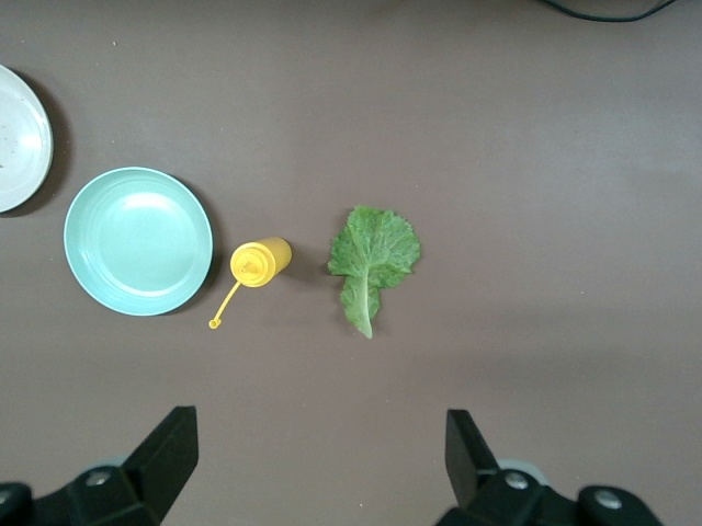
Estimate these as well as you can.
Where's the yellow squeeze bottle at (257, 262) relative to the claw, left or right? Reply in plain English.
I'm going with left.
Where's the green lettuce leaf at (376, 249) relative to the claw, left or right? Reply in plain English.
I'm going with right.
In the camera on the hand, the yellow squeeze bottle at (257, 262) is how much up or down from the gripper center line? Reply in plain English.
Shift 30 millimetres up to line up.
Based on the wrist camera, what up or down move of the end effector aligns it with the green lettuce leaf at (376, 249)? Reply in plain English.
Moving 33 millimetres up aligns it.
Would moving the gripper 500 millimetres in its pointing direction leave it still before the green lettuce leaf at (376, 249)?
no
